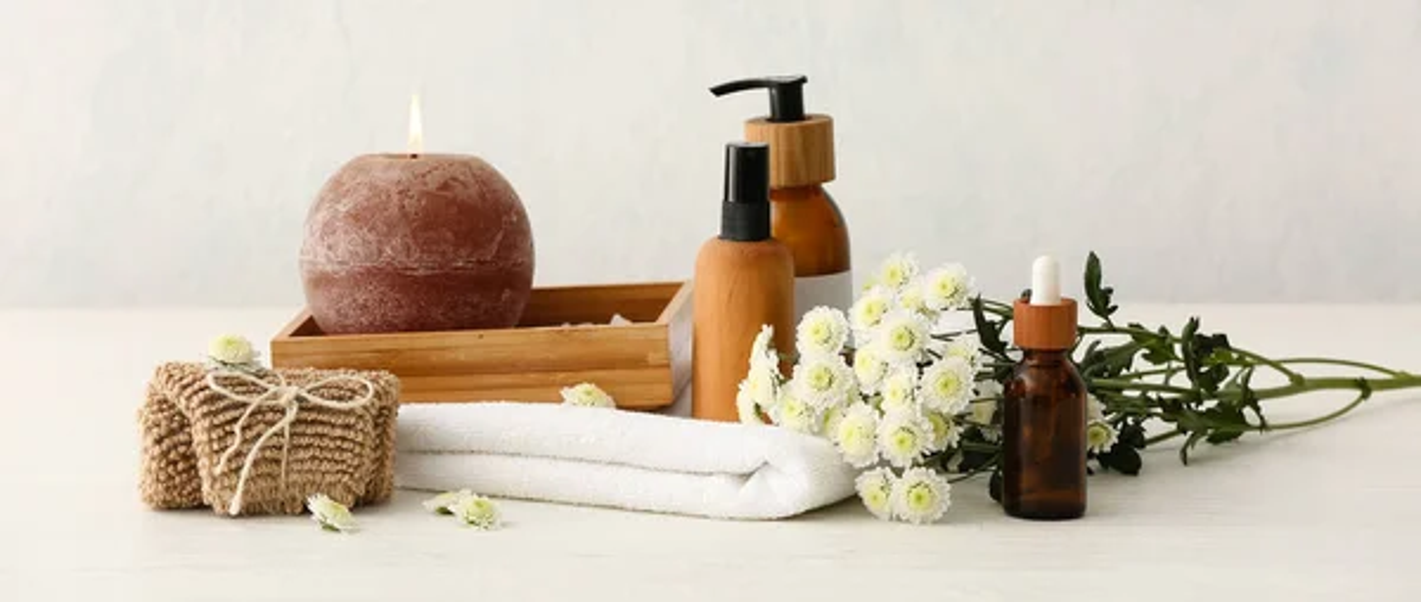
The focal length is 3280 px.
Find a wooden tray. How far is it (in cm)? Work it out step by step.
Location: (529, 349)
Endpoints: (273, 363), (690, 340)
Size in the image = √((690 − 273)² + (363 − 340)²) = 418 px
Actual size ≈ 18.2 cm
Depth = focal length × actual size / size in the image = 3280 × 18.2 / 418 = 142.8 cm
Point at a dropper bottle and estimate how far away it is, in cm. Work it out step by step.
Location: (1043, 406)
Endpoints: (1043, 517), (1045, 257)
Size in the image = √((1045 − 1043)² + (517 − 257)²) = 260 px
Actual size ≈ 10.2 cm
Depth = focal length × actual size / size in the image = 3280 × 10.2 / 260 = 128.7 cm
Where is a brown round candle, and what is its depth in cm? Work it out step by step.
Location: (415, 247)
Endpoints: (301, 252), (531, 242)
Size in the image = √((531 − 301)² + (252 − 242)²) = 230 px
Actual size ≈ 10.0 cm
Depth = focal length × actual size / size in the image = 3280 × 10.0 / 230 = 142.6 cm
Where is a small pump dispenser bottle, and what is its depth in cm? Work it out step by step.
Location: (737, 285)
Endpoints: (718, 418), (759, 145)
Size in the image = √((759 − 718)² + (418 − 145)²) = 276 px
Actual size ≈ 11.6 cm
Depth = focal length × actual size / size in the image = 3280 × 11.6 / 276 = 137.9 cm
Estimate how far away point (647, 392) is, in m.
1.433
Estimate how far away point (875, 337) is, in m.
1.316
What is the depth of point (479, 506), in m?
1.298
